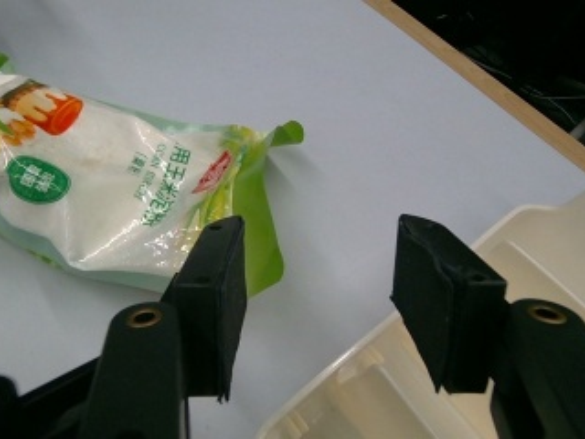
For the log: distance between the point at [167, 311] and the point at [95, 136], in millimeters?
approx. 179 millimeters
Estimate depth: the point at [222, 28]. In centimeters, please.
approx. 36.3 centimeters
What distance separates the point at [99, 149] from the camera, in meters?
approx. 0.209 meters
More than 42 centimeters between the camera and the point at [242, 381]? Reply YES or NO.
NO
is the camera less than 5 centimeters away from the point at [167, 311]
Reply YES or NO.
NO
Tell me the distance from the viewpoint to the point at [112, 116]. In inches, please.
approx. 9.0 inches
